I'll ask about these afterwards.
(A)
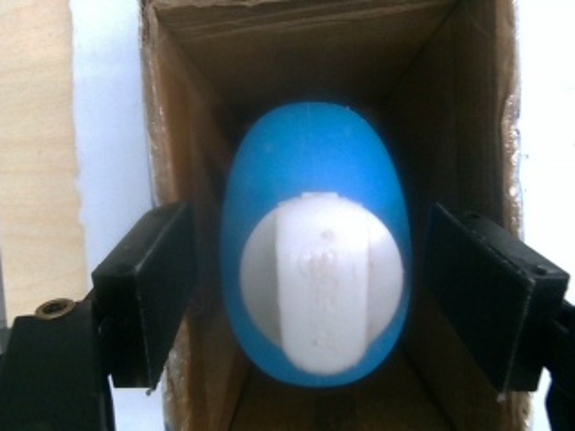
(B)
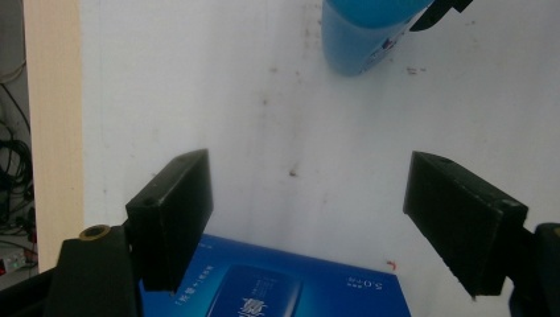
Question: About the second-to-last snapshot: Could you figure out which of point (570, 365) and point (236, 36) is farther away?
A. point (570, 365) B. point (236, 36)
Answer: B

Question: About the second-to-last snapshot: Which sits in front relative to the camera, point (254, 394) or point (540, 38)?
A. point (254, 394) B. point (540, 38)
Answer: A

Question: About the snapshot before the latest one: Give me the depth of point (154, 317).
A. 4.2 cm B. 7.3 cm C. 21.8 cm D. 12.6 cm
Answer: B

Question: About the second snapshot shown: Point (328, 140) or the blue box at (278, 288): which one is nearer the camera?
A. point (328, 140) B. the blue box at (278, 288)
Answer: B

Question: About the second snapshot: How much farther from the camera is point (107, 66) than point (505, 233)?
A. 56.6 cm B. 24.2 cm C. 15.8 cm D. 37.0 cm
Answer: B

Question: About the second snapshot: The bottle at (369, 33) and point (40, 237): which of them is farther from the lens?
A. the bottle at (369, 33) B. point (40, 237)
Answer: B

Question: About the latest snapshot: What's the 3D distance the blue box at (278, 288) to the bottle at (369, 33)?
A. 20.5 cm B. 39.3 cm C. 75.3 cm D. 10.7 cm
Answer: A

